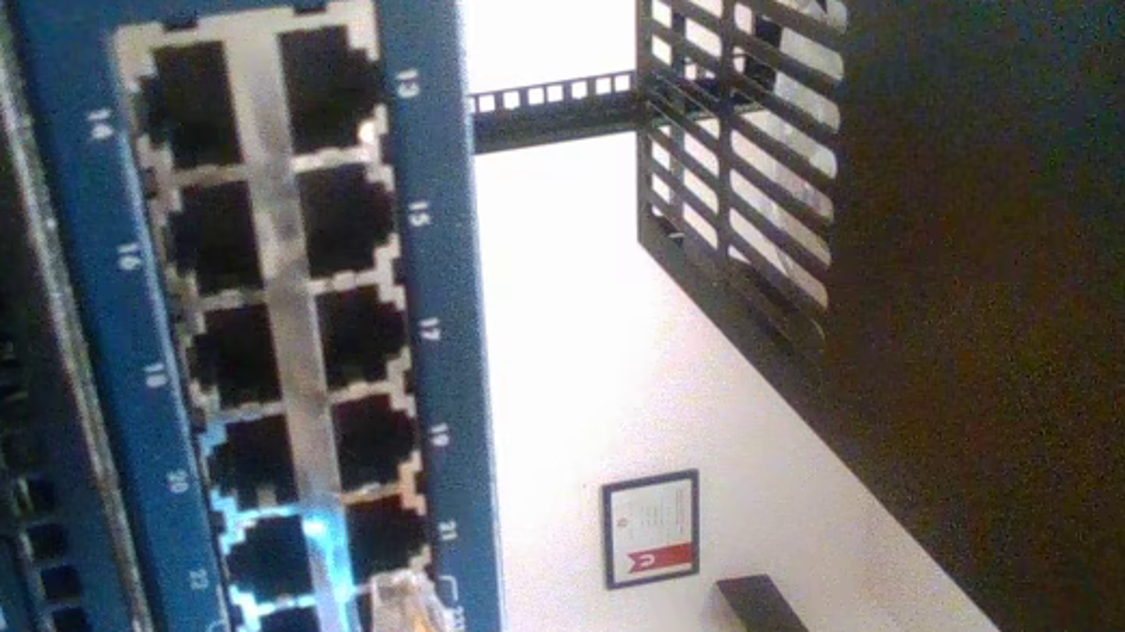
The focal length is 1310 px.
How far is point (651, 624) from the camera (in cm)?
456.8
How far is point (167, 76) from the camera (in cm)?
12.8
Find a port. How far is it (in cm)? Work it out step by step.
Position in the image: (329, 76)
Edge pixels: (325, 29), (342, 144)
Apparent size = sqrt((342 - 325)**2 + (144 - 29)**2) = 116 px
Actual size ~ 1.1 cm
Depth = focal length * actual size / apparent size = 1310 * 1.1 / 116 = 12.4 cm
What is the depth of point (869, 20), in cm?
35.3
